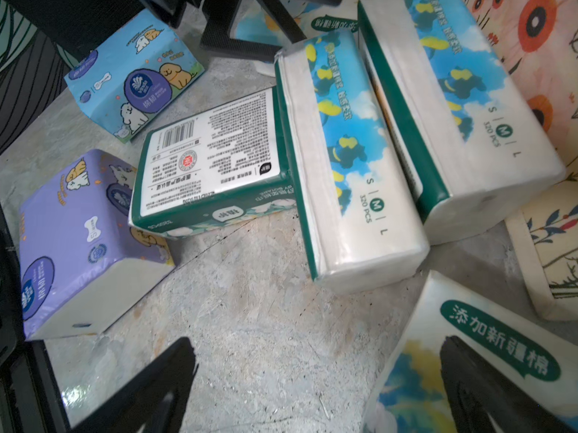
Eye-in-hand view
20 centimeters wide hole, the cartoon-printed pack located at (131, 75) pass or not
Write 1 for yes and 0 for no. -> 1
